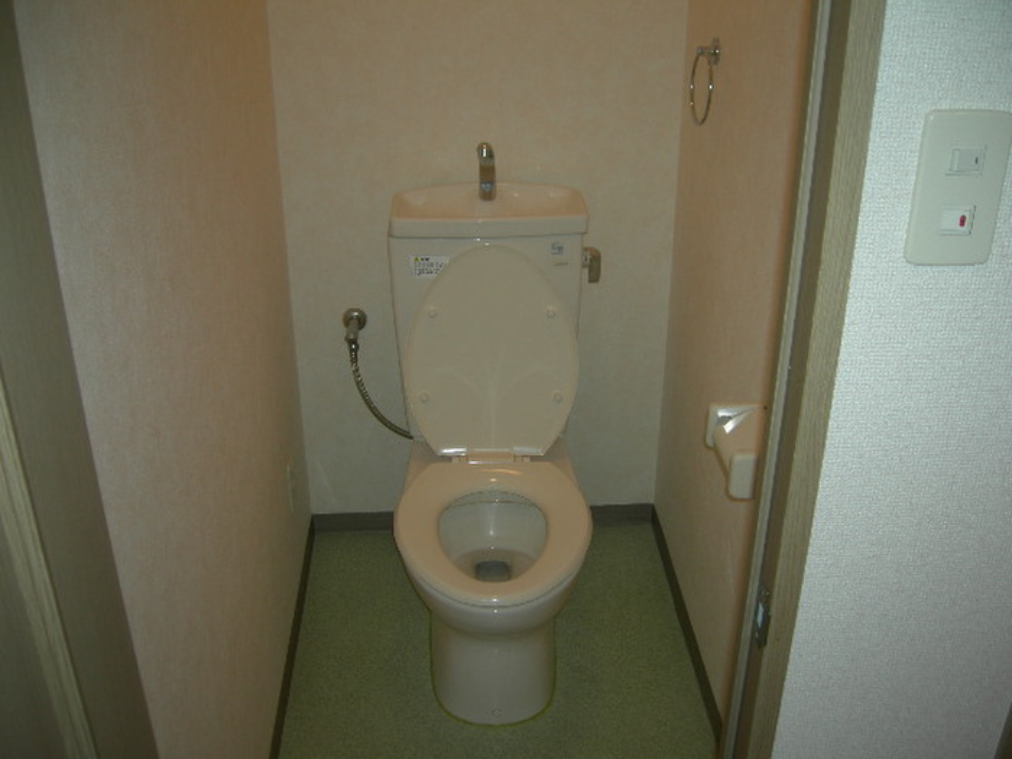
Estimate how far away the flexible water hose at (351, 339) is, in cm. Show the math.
Endpoints: (351, 307), (401, 437)
Actual size ≈ 31.2 cm
Size in pixels = √((401 − 351)² + (437 − 307)²) = 139 px
Focal length ≈ 1050 px
Distance = focal length × actual size ÷ size in pixels = 1050 × 31.2 ÷ 139 = 235.7 cm
